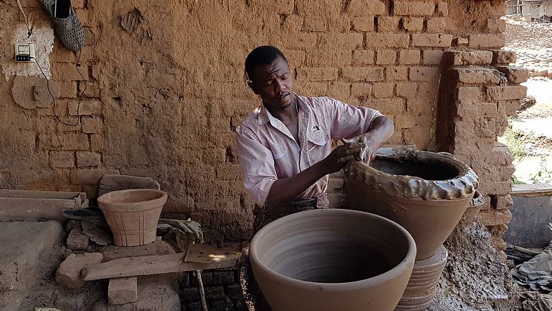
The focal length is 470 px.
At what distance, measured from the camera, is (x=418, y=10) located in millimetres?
3232

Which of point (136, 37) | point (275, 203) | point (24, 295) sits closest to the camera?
point (275, 203)

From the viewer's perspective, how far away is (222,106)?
10.7ft

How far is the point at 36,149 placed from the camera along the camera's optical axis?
3.33 meters

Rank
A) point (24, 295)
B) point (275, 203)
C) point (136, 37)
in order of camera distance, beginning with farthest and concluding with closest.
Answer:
1. point (136, 37)
2. point (24, 295)
3. point (275, 203)

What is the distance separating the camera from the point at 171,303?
2.80 m

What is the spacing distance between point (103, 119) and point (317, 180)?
1803mm

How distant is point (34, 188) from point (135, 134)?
0.81m

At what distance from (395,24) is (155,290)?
2332 millimetres

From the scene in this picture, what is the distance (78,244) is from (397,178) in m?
2.09

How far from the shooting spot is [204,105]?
129 inches

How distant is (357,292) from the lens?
1.39 m

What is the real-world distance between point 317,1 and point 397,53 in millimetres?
667

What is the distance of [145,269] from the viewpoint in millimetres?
2789

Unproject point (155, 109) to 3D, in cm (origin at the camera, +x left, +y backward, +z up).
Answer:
(82, -327, 31)

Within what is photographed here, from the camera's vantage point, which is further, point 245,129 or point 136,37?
point 136,37

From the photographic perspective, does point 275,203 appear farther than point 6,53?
No

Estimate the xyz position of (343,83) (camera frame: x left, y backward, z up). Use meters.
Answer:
(-0.47, -3.29, 0.50)

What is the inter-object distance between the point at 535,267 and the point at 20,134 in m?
4.02

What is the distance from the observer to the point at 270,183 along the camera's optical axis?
2.24 meters

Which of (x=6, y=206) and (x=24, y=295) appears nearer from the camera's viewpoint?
(x=24, y=295)

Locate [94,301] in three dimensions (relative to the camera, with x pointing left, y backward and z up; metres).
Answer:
(1.03, -2.77, -0.83)

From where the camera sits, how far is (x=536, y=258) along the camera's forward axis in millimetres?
3898
